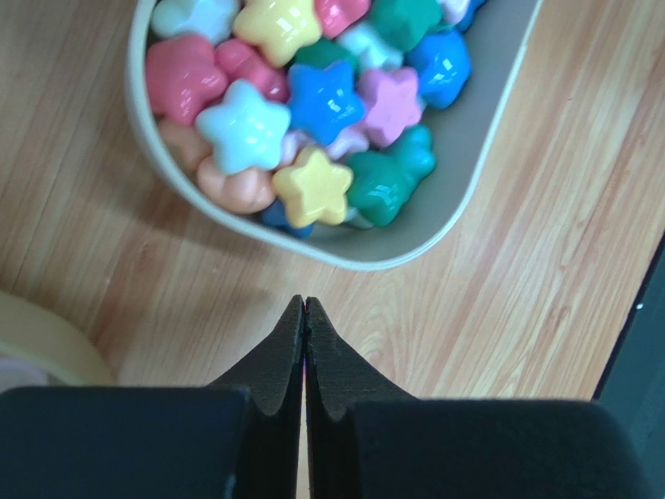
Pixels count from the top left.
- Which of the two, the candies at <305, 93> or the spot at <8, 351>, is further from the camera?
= candies at <305, 93>
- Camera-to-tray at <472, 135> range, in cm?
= 14.5
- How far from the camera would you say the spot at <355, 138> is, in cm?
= 13.7
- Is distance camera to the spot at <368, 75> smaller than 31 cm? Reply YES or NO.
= YES
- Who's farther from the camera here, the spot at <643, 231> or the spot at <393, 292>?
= spot at <643, 231>
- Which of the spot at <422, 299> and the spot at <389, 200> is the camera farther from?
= spot at <422, 299>
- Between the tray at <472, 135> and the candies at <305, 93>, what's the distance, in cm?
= 5.6
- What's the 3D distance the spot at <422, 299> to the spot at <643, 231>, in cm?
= 16.0
